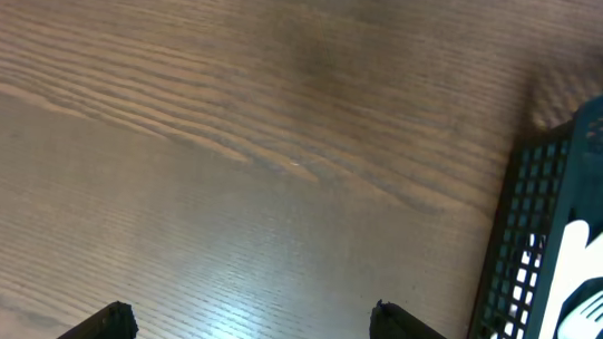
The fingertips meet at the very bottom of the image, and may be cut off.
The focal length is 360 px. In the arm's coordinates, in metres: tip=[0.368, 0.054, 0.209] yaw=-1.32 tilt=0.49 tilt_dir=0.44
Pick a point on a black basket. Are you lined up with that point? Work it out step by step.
Black basket: at (552, 191)
Where the gripper would land: (273, 241)
Offset right in the picture ~ 0.174 m
Offset up in the picture ~ 0.041 m
Picture right, in the arm's axes = (cos(yaw), sin(yaw)) = (cos(-1.32), sin(-1.32)) = (0.248, -0.969)
Picture up, in the arm's axes = (-sin(yaw), cos(yaw)) = (0.969, 0.248)
Move = offset right * picture right + offset up * picture up = 0.174 * (0.248, -0.969) + 0.041 * (0.969, 0.248) = (0.083, -0.158) m
New position = tip + move = (0.368, 0.054) + (0.083, -0.158) = (0.451, -0.104) m
Length of the move = sqrt(0.083**2 + (-0.158)**2) = 0.178 m
Lined up (within 0.02 m)? 0.178 >= 0.02, so no
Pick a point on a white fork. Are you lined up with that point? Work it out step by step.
White fork: at (582, 325)
Where the gripper would land: (273, 241)
Offset right in the picture ~ 0.239 m
Offset up in the picture ~ -0.059 m
Picture right, in the arm's axes = (cos(yaw), sin(yaw)) = (cos(-1.32), sin(-1.32)) = (0.248, -0.969)
Picture up, in the arm's axes = (-sin(yaw), cos(yaw)) = (0.969, 0.248)
Move = offset right * picture right + offset up * picture up = 0.239 * (0.248, -0.969) + (-0.059) * (0.969, 0.248) = (0.002, -0.246) m
New position = tip + move = (0.368, 0.054) + (0.002, -0.246) = (0.370, -0.192) m
Length of the move = sqrt(0.002**2 + (-0.246)**2) = 0.246 m
Lined up (within 0.02 m)? 0.246 >= 0.02, so no
